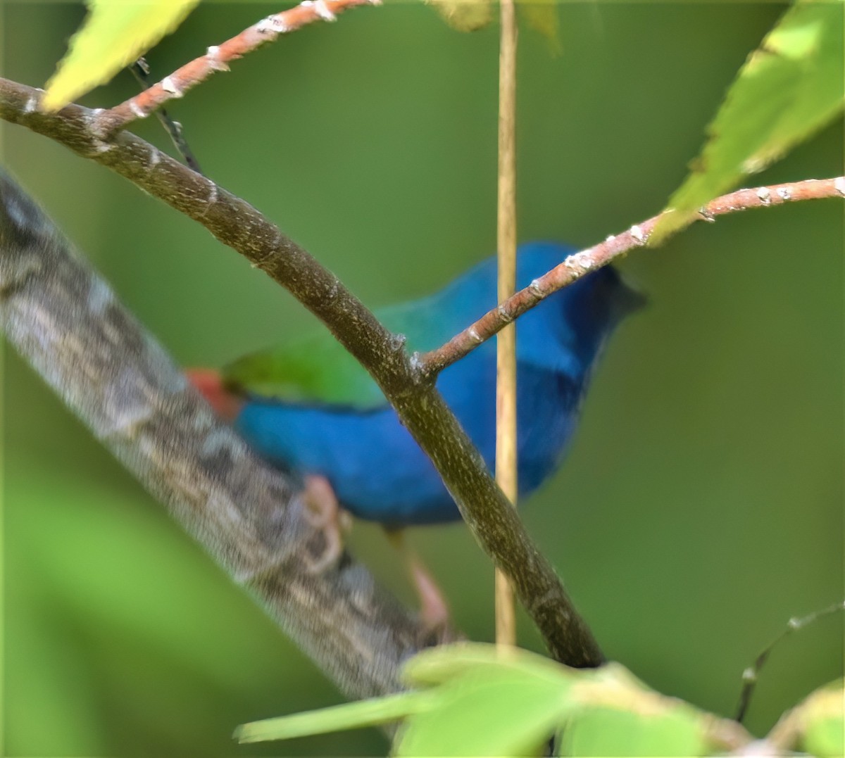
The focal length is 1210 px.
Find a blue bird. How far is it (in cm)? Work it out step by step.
Position in the image: (367, 431)
Endpoints: (253, 445), (641, 303)
Size in the image = √((641 - 253)² + (445 - 303)²) = 413 px
Physical size ≈ 8.4 cm
Distance = focal length · physical size / size in the image = 1210 · 8.4 / 413 = 24.6 cm
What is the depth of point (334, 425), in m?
0.24
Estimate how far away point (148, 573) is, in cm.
26.7
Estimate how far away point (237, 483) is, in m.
0.22
